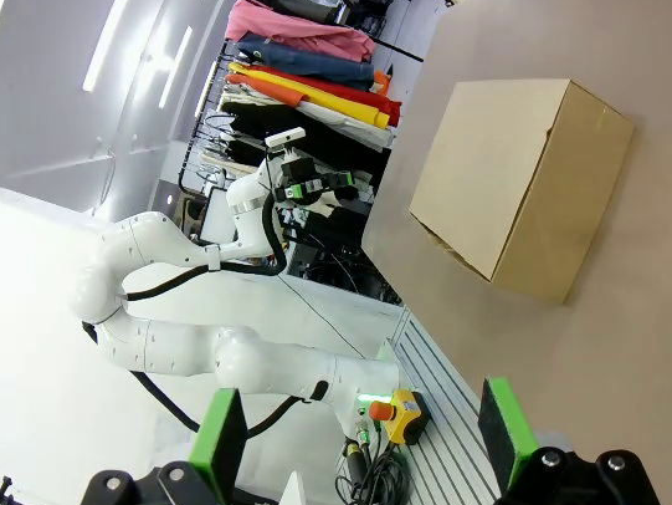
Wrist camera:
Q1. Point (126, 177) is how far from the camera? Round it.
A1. Looks like 4.6 m.

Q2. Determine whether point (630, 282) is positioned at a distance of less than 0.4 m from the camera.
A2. Yep

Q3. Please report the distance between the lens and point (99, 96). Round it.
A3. Roughly 3.2 m from the viewpoint.

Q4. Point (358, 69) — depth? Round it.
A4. That's 1.9 m.

